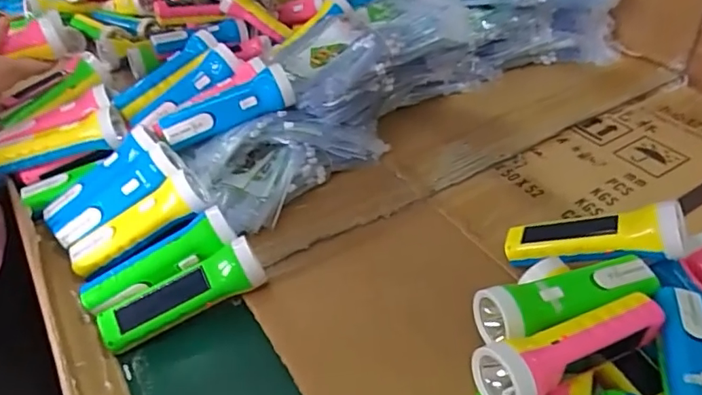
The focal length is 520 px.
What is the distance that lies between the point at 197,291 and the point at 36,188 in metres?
0.309

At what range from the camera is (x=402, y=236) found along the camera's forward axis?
603mm

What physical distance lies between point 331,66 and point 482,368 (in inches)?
17.41

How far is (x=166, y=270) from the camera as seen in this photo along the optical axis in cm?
53.8

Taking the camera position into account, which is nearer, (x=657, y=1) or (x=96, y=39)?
(x=657, y=1)

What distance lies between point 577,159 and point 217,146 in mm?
459

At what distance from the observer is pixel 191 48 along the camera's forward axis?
0.758 metres

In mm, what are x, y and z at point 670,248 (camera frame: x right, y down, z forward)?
(282, 45, 458)

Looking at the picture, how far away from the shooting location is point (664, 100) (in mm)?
757

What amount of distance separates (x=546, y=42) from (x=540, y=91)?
85mm

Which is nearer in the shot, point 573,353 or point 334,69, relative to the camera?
point 573,353

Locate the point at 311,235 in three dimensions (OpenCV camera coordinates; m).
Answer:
(-0.045, 0.043, 0.592)

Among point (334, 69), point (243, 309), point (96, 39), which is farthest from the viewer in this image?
point (96, 39)

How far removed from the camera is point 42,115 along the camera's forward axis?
0.708m

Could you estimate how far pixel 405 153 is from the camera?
720 millimetres

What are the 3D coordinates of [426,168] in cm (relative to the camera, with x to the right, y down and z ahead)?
(10.0, -3.8, 68.9)

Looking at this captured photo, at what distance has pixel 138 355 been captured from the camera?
0.512 meters

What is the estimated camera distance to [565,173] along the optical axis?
0.661m

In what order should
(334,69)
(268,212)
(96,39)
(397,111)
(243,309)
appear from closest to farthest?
(243,309), (268,212), (334,69), (397,111), (96,39)

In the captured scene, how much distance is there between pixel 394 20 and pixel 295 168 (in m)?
0.266

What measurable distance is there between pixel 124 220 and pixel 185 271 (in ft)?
0.365

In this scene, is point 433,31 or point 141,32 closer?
point 433,31

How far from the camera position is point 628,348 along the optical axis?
423 mm
